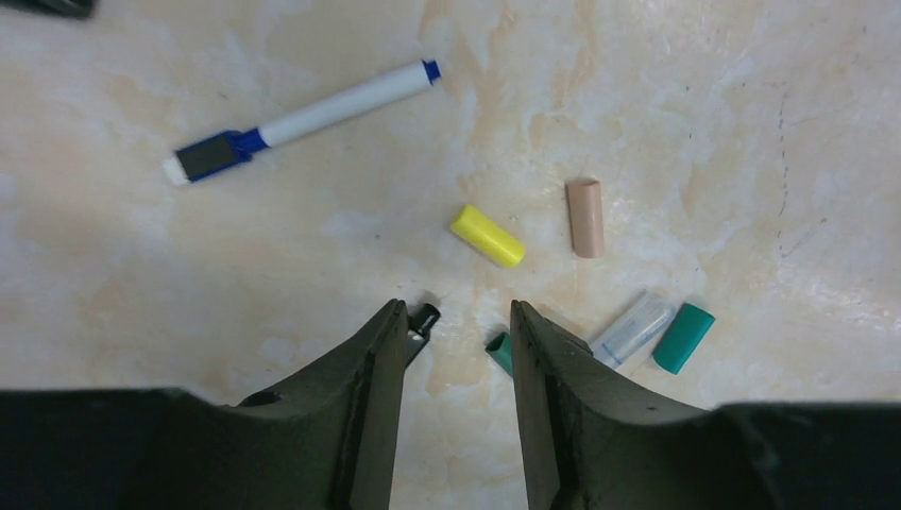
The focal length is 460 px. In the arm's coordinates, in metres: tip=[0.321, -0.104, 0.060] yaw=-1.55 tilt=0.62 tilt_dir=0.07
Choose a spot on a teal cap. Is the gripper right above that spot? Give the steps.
Teal cap: at (693, 321)
Spot straight below the gripper: (462, 271)
Error right in the image: about 0.101 m
Error up in the image: about -0.021 m
Image right, in the arm's axes = (cos(yaw), sin(yaw)) = (cos(-1.55), sin(-1.55)) = (0.021, -1.000)
Image up, in the arm's axes = (-sin(yaw), cos(yaw)) = (1.000, 0.021)
Move = error right * image right + error up * image up = 0.101 * (0.021, -1.000) + (-0.021) * (1.000, 0.021) = (-0.019, -0.101) m
New position = tip + move = (0.321, -0.104) + (-0.019, -0.101) = (0.302, -0.205) m
Distance to move = sqrt((-0.019)^2 + (-0.101)^2) = 0.103 m
Lined up (within 0.02 m)? 0.103 >= 0.02, so no
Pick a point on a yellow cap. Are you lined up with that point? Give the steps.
Yellow cap: at (474, 227)
Spot straight below the gripper: (462, 271)
Error right in the image: about 0.005 m
Error up in the image: about 0.021 m
Image right, in the arm's axes = (cos(yaw), sin(yaw)) = (cos(-1.55), sin(-1.55)) = (0.021, -1.000)
Image up, in the arm's axes = (-sin(yaw), cos(yaw)) = (1.000, 0.021)
Move = error right * image right + error up * image up = 0.005 * (0.021, -1.000) + 0.021 * (1.000, 0.021) = (0.021, -0.005) m
New position = tip + move = (0.321, -0.104) + (0.021, -0.005) = (0.342, -0.109) m
Distance to move = sqrt(0.021^2 + (-0.005)^2) = 0.022 m
Lined up (within 0.02 m)? 0.022 >= 0.02, so no
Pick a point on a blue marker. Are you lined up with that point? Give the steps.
Blue marker: at (226, 149)
Spot straight below the gripper: (462, 271)
Error right in the image: about -0.087 m
Error up in the image: about 0.052 m
Image right, in the arm's axes = (cos(yaw), sin(yaw)) = (cos(-1.55), sin(-1.55)) = (0.021, -1.000)
Image up, in the arm's axes = (-sin(yaw), cos(yaw)) = (1.000, 0.021)
Move = error right * image right + error up * image up = -0.087 * (0.021, -1.000) + 0.052 * (1.000, 0.021) = (0.050, 0.088) m
New position = tip + move = (0.321, -0.104) + (0.050, 0.088) = (0.371, -0.016) m
Distance to move = sqrt(0.050^2 + 0.088^2) = 0.101 m
Lined up (within 0.02 m)? 0.101 >= 0.02, so no
